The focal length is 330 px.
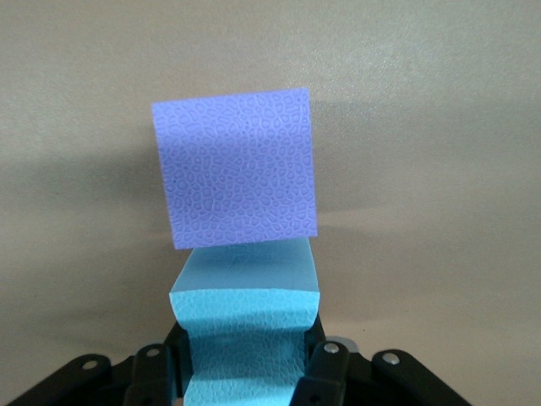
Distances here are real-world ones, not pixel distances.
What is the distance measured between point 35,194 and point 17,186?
0.40 inches

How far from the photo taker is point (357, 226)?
0.19 m

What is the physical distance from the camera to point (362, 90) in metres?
0.18

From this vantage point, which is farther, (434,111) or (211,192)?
(434,111)

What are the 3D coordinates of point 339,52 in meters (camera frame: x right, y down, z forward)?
(0.035, -0.080, 0.170)

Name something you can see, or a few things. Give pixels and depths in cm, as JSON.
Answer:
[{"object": "block", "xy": [246, 331], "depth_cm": 13.1}]

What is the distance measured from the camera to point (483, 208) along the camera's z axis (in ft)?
0.64

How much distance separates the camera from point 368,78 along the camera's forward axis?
0.571 ft

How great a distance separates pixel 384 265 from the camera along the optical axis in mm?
201

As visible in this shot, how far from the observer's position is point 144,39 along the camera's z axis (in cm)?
16.6

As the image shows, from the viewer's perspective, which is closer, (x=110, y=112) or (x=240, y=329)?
(x=240, y=329)

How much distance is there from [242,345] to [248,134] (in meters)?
0.08

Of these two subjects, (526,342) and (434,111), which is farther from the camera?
(526,342)

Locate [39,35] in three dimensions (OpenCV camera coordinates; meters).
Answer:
(-0.118, -0.086, 0.164)

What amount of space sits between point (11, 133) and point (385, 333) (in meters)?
0.25

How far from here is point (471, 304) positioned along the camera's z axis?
210 mm

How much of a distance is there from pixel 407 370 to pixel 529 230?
0.15m

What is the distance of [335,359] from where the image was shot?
4.34 inches
